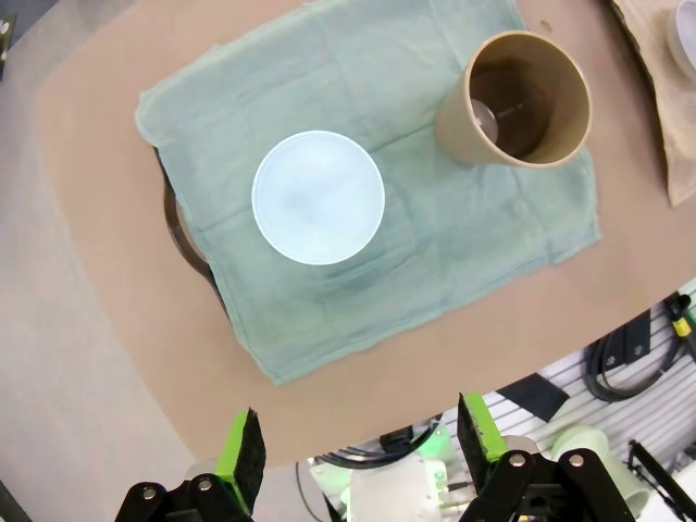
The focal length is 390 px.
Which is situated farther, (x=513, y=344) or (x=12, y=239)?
(x=12, y=239)

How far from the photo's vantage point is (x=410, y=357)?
16.82 inches

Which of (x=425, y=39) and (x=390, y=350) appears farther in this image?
(x=390, y=350)

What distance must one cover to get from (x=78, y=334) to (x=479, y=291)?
1490 millimetres

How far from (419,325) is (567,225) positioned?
20.4cm

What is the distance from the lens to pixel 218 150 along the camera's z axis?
0.369 meters

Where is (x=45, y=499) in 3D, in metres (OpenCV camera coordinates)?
(-1.699, 1.316, 1.497)

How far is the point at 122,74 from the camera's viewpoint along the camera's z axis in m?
0.347

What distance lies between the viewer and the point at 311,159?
1.127ft

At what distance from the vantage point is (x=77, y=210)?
377 mm

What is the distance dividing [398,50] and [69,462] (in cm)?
211.4

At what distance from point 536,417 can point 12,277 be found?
1.833m

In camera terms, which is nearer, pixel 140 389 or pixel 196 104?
pixel 196 104

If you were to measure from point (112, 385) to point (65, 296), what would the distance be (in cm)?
39.8

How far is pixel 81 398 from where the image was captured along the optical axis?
1.355 m

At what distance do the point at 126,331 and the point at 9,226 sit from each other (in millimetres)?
1368

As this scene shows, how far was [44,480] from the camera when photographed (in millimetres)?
1463

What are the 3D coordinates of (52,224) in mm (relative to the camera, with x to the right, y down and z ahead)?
(-1088, -167, 1196)

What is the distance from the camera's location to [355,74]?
357 millimetres

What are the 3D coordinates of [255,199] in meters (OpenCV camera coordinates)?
(-0.079, -0.063, 0.346)

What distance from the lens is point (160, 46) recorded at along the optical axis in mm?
343
